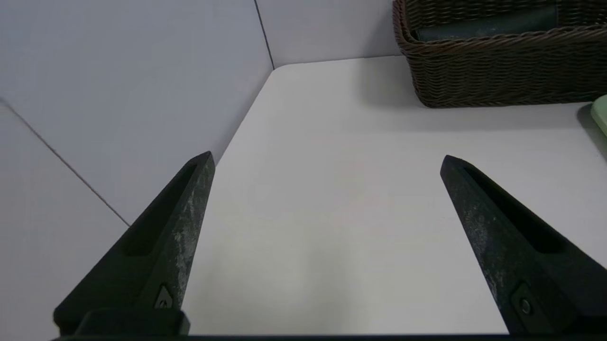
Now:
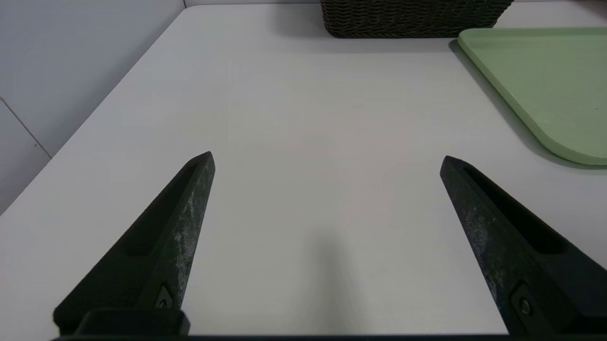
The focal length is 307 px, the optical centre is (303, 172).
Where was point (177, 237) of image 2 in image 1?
on the gripper
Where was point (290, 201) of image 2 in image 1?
out of view
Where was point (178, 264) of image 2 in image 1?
on the gripper
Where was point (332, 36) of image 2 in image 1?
[424, 105]
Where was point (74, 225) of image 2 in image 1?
out of view
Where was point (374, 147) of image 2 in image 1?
[473, 284]
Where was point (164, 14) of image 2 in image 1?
[255, 82]
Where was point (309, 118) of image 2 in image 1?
[396, 232]
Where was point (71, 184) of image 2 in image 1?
hidden
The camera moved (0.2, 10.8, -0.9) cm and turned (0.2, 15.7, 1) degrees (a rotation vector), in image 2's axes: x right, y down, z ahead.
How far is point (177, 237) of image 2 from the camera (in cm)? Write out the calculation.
Match in image 1: it moves with the camera, so can't triangulate
Depth ≈ 8.2 cm
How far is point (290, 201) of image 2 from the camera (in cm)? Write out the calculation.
Match in image 1: out of view, so can't triangulate
Depth ≈ 22.9 cm
